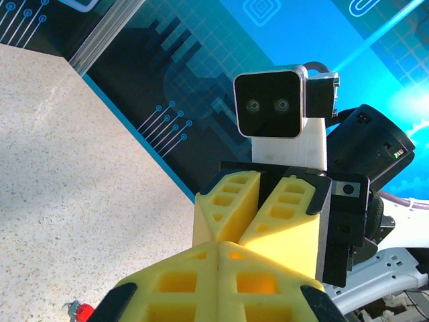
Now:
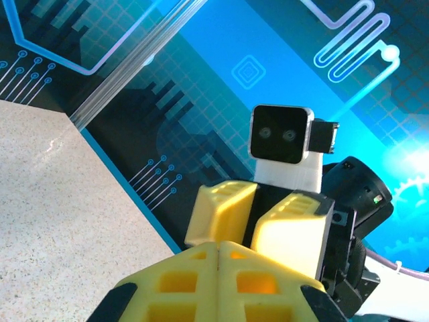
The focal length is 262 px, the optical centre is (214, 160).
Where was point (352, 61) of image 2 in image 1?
out of view
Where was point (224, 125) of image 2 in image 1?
[235, 67]
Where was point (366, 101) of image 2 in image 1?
[388, 38]
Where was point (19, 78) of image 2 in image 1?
[11, 16]
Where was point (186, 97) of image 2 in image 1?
[193, 37]
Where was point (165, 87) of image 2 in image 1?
[170, 25]
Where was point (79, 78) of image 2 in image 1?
[75, 16]
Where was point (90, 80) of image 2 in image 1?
[88, 17]
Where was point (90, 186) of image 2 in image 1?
[102, 134]
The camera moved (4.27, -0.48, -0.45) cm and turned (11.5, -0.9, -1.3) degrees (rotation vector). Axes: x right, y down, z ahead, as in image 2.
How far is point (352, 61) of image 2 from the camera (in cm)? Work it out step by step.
In image 1: out of view, so can't triangulate
Depth ≈ 65.8 cm
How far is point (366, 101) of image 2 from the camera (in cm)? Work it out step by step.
In image 1: (388, 38)
Lens distortion: small
Corrected for the turn = (388, 38) rotated by (-11.5, 0.9, 1.3) degrees = (384, 100)
Shift in x = 384 - 366 = 18 px
Pixels from centre = 384 - 214 = 170 px
Depth = (focal length × move right - pixels from centre × move ahead) / shift = (262 × 4.27 - 170 × (-0.45)) / 18 = (1118.74 - (-76.5)) / 18 = 1195.24 / 18 = 66.4 cm
